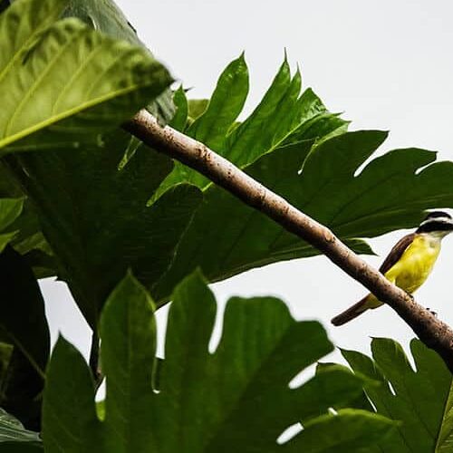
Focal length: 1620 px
Operator: Any idea how wide the great kiskadee is? (in m) Just the number.
Robot: 0.06
